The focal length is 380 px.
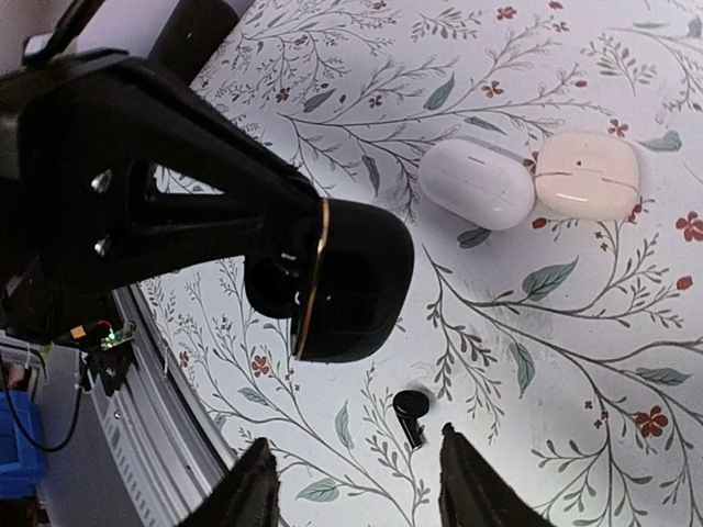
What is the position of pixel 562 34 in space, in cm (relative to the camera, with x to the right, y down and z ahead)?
(14.2, -15.3, 19.3)

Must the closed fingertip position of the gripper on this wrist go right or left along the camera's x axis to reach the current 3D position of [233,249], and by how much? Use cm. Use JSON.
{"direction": "left", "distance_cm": 3.9}

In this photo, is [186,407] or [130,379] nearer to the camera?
[186,407]

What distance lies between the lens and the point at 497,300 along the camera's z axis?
17.8cm

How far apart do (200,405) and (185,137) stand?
24.3cm

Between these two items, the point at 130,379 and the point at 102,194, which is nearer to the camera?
the point at 102,194

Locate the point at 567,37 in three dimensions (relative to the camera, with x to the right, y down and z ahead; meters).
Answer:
(0.143, -0.149, 0.192)

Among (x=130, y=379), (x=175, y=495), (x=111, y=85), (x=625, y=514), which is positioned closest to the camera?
(x=111, y=85)

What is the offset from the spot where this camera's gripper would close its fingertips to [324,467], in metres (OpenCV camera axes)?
(-0.018, 0.069, 0.105)

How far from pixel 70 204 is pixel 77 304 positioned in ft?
1.17

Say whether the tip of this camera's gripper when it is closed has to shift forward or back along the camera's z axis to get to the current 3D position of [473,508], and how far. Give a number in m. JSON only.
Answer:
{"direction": "back", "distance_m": 0.033}

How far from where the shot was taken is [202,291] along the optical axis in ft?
0.98

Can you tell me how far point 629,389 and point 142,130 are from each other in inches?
8.17

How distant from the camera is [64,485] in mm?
379

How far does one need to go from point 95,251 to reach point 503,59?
0.825 ft

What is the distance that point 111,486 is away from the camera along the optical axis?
0.31 m

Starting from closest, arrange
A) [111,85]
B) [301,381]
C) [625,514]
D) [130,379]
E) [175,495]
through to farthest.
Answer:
1. [111,85]
2. [625,514]
3. [301,381]
4. [175,495]
5. [130,379]

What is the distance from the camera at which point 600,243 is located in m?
0.16

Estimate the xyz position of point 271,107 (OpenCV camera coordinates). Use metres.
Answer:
(-0.076, -0.144, 0.324)

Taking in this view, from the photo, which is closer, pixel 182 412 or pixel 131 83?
pixel 131 83

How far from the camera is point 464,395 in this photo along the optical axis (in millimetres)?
173

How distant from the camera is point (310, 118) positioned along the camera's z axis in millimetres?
291

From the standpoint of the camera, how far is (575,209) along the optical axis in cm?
15.3

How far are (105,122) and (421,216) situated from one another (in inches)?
6.79

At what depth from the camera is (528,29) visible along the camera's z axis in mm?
208

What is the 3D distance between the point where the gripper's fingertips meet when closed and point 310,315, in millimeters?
40

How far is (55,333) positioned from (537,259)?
43.2 cm
